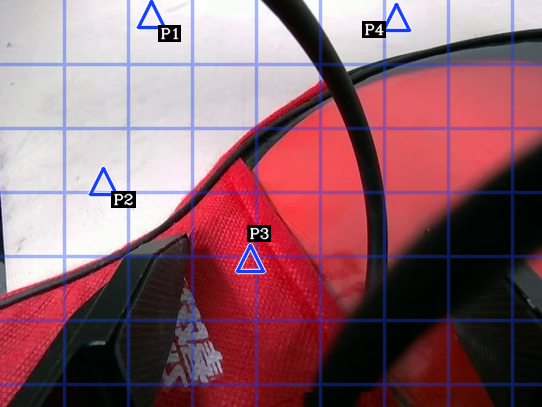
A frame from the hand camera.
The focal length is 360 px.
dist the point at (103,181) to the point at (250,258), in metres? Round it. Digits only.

0.07

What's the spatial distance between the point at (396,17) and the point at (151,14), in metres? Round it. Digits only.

0.13

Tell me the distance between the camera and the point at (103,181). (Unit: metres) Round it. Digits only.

0.14

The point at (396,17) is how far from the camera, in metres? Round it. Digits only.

0.17

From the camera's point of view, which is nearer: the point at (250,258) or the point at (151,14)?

point at (250,258)

